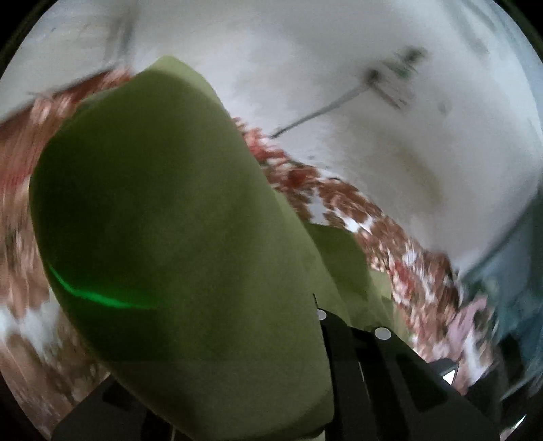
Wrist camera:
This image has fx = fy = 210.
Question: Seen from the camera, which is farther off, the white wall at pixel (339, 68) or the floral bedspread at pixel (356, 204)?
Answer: the floral bedspread

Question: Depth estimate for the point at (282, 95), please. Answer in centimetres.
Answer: 52.8 centimetres

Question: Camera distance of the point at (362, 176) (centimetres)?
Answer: 64.8 centimetres

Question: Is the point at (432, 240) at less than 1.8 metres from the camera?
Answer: yes

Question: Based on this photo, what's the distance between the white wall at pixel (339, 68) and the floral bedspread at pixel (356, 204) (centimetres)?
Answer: 43.3 centimetres

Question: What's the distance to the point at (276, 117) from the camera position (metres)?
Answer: 0.568 metres

